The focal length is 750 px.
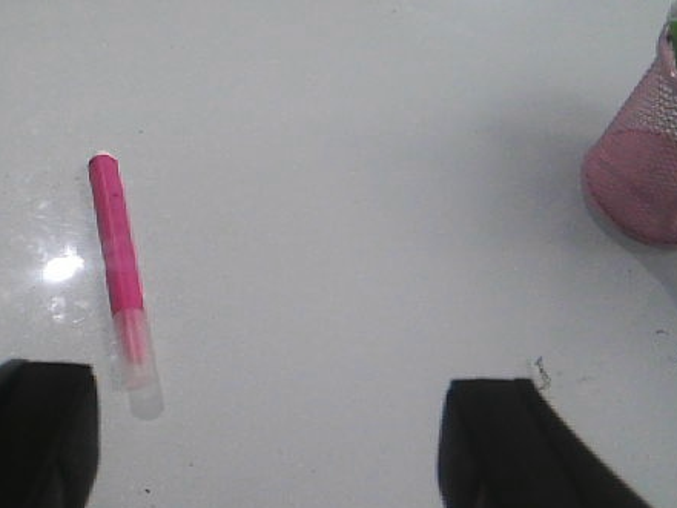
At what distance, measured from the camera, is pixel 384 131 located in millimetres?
446

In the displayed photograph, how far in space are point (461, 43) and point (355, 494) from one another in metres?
0.297

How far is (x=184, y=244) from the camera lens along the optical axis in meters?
0.389

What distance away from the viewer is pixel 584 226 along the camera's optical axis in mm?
428

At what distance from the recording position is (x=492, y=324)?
38.9cm

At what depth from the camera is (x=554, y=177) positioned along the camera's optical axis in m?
0.444

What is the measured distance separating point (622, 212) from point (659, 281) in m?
0.041

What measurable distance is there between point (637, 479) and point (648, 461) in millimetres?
11

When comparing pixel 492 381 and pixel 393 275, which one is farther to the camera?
pixel 393 275

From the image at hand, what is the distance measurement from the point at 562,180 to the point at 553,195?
13mm

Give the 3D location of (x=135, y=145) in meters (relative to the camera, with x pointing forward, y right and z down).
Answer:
(0.418, -0.114, -0.062)

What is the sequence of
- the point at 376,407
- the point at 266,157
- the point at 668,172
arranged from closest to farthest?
the point at 376,407, the point at 668,172, the point at 266,157

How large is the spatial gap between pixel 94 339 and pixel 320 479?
4.92 inches

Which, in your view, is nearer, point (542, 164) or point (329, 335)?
point (329, 335)

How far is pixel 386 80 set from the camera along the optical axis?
468mm

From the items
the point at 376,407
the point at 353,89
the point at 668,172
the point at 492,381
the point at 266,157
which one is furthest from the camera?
the point at 353,89

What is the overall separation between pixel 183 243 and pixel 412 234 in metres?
0.123

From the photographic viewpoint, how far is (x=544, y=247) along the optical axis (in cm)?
41.8

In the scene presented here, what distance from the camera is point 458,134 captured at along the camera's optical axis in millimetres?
452

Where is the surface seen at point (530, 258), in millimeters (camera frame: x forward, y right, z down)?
(413, 102, 2)

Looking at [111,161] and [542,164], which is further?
[542,164]

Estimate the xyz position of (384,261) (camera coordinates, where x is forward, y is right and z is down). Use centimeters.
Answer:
(40.0, 2.4, 0.4)

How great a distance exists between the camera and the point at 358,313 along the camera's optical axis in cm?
38.2
